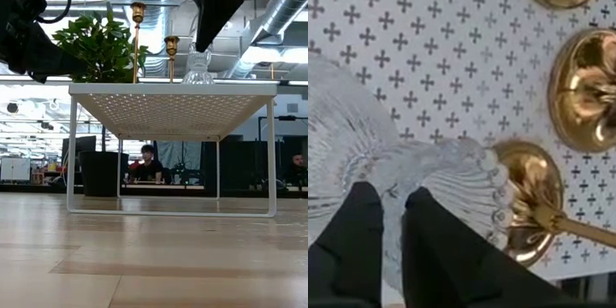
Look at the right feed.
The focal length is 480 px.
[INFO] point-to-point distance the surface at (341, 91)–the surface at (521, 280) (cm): 12
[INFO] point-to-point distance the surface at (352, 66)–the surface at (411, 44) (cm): 3
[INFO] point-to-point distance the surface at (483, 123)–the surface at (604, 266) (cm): 13
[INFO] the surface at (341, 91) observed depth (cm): 17
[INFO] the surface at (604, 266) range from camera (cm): 30
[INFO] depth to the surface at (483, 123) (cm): 23
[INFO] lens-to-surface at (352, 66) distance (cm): 18
